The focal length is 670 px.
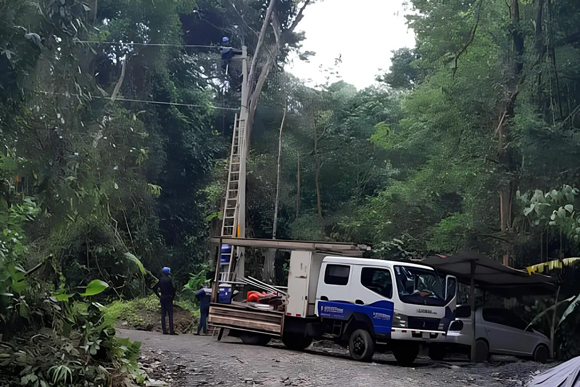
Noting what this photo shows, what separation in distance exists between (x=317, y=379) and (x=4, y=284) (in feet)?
17.6

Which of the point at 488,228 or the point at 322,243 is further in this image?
the point at 488,228

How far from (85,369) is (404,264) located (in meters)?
7.75

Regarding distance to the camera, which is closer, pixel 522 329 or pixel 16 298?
pixel 16 298

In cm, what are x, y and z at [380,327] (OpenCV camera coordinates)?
(191, 283, 1419)

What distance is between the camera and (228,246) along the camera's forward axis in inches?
926

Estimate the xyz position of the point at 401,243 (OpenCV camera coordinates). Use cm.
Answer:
(403, 182, 2417)

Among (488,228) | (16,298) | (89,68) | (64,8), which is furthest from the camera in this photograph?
(89,68)

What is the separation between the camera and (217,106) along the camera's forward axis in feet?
115

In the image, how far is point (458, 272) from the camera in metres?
16.1

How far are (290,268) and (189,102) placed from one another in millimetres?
19148

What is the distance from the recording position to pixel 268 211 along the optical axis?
99.2 ft

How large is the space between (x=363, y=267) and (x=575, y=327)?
543 centimetres

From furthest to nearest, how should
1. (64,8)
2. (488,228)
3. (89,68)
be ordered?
1. (89,68)
2. (488,228)
3. (64,8)

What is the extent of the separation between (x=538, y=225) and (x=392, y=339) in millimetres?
5800

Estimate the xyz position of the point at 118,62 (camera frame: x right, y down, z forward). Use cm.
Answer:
(-806, -615, 3152)

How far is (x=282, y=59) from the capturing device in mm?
32344

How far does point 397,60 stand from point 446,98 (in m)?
15.6

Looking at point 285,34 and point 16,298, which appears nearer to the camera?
point 16,298

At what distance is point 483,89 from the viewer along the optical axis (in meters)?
21.6

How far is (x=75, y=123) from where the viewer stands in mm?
13039

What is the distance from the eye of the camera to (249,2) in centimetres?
3216

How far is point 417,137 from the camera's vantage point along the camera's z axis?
1062 inches
